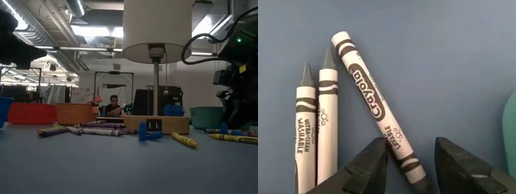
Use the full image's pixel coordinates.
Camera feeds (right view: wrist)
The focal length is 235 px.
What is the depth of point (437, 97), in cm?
11.5
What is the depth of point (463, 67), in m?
0.12
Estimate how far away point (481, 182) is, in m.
0.07
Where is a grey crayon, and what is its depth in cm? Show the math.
Pixel: (375, 105)
Endpoints: (337, 33), (425, 193)
Size in pixels = √((425 − 337)² + (193 − 33)²) = 183 px
Real size ≈ 8.5 cm
Distance from the camera = focal length × real size / size in pixels = 235 × 8.5 / 183 = 10.9 cm
